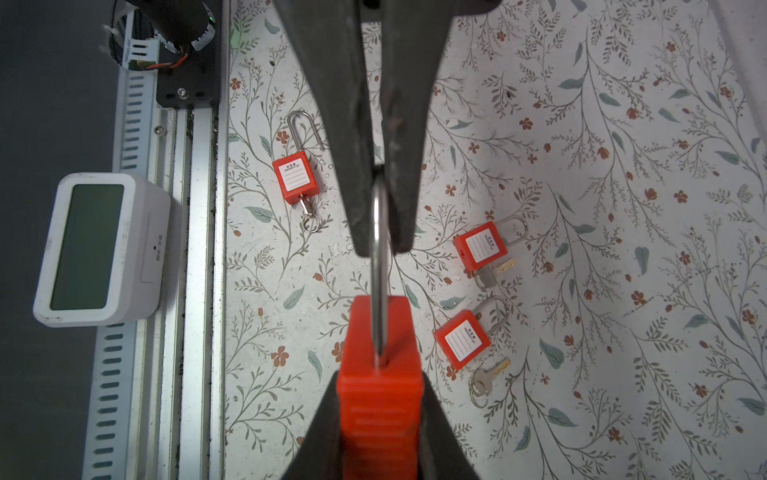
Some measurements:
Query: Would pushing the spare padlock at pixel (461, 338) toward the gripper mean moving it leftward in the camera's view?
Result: yes
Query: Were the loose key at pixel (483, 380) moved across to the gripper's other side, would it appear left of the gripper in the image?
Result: yes
